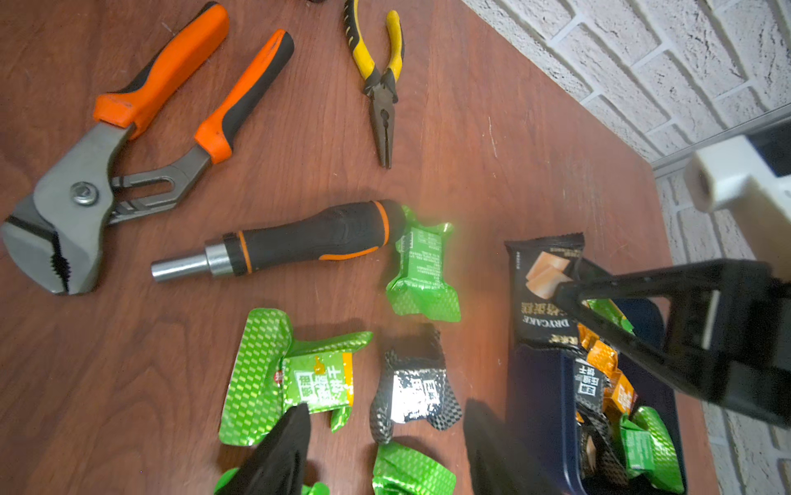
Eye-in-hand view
Query: For moving the black packet at (545, 328) to the black-and-orange screwdriver at (350, 229), state the direction in the image: up or down.
Result: Up
Query: The green packet at (418, 291): which way does the black packet at (545, 328) have to move to get there, right or left?
Result: Left
Query: Which sideways direction is away from the black-and-orange screwdriver at (350, 229) for the gripper, left or right?
Result: Right
Query: Does the gripper overshoot the black packet at (545, 328) with its fingertips when it advances 20 cm in its pointing direction? Yes or no?
Result: Yes
